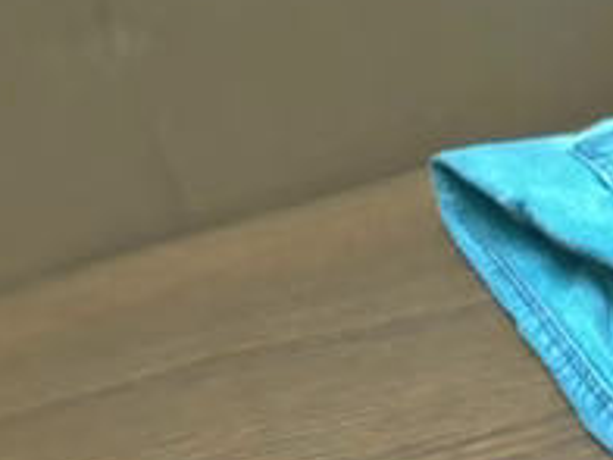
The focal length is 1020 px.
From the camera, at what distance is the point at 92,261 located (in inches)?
25.78

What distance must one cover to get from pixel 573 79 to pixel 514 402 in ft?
0.91

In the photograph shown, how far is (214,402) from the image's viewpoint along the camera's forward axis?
0.47 metres

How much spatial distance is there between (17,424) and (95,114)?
0.660ft

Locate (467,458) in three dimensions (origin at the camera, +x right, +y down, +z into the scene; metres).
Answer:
(0.059, 0.085, 0.386)

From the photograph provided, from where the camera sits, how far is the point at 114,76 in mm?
597

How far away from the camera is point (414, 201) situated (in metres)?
0.59

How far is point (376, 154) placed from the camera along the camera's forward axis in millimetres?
637

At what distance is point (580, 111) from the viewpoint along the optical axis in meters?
0.64

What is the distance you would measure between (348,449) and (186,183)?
27.0 cm

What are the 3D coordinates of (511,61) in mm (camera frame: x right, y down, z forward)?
(117, -98, 616)

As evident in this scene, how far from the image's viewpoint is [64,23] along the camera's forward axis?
1.898 ft

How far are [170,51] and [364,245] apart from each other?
0.528 feet

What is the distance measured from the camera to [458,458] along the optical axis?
387 millimetres

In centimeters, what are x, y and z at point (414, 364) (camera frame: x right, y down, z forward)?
(4.6, 5.9, 44.9)

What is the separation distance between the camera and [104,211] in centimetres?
63.9

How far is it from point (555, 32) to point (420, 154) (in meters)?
0.10
